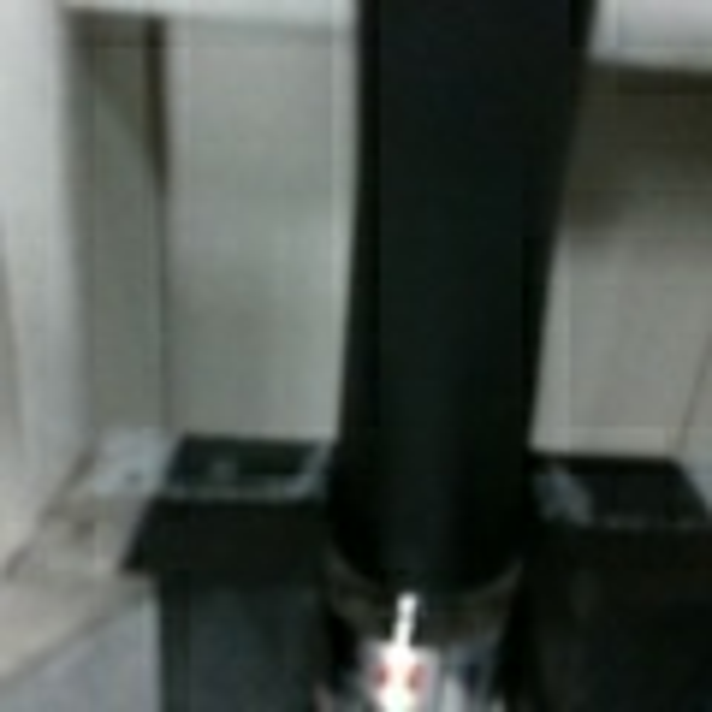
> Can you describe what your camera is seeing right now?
A long, dark cylindrical shape runs down from the top of the view to a shiny, silvery part at the bottom. Dark, box-like shapes sit on either side of its lower end, and pale panels fill the background. The picture is quite blurry, so I can't make out fine details.
> depth of the box at (240, 269)
[inches] Roughly is fine.
3
> Quick one: depth of point (192, 186)? [inches] Roughly is fine.
3
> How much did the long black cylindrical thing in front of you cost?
I can't tell its price from here.
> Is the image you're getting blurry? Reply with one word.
Yes
> Distance of point (335, 74) from the lens? [inches] Roughly is fine.
3
